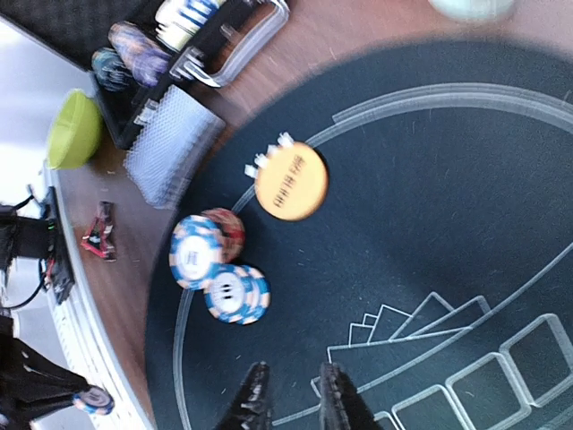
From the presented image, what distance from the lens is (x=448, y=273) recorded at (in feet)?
0.47

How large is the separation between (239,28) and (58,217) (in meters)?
0.38

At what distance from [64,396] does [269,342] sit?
0.20m

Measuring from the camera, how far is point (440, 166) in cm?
15.4

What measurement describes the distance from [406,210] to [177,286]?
0.18 metres

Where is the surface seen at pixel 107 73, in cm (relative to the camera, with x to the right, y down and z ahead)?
(-22.4, -17.0, 29.9)

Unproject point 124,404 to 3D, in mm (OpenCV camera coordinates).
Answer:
(-183, 210, 252)

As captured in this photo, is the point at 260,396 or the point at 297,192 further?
the point at 297,192

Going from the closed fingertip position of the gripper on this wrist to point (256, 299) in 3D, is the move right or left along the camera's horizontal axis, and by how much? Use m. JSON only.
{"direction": "left", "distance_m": 0.024}

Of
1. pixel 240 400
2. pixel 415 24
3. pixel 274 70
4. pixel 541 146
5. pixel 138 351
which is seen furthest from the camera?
pixel 138 351

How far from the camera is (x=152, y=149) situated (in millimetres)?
233

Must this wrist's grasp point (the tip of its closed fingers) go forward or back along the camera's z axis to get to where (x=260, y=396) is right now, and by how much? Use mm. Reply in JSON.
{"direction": "back", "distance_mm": 20}

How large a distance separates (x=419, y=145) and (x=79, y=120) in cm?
36.2

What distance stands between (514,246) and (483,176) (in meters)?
0.04

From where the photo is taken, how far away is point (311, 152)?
18.8 cm

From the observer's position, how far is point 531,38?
13.3 cm

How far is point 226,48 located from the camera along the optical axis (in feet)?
0.83

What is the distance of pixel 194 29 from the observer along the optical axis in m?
0.24

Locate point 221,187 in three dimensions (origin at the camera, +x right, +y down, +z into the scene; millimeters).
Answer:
(-51, -18, 222)

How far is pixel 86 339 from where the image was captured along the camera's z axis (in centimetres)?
29.8

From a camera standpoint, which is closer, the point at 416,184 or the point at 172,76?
the point at 416,184

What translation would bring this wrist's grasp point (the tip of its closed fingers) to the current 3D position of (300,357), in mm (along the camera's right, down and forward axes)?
(4, 35, 82)

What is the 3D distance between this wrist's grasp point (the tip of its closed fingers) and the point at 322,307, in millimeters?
83

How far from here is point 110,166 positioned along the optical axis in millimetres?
314

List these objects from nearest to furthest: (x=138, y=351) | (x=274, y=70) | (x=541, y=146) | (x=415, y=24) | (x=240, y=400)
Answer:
(x=240, y=400) → (x=541, y=146) → (x=415, y=24) → (x=274, y=70) → (x=138, y=351)

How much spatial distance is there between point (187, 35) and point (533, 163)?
0.29 meters
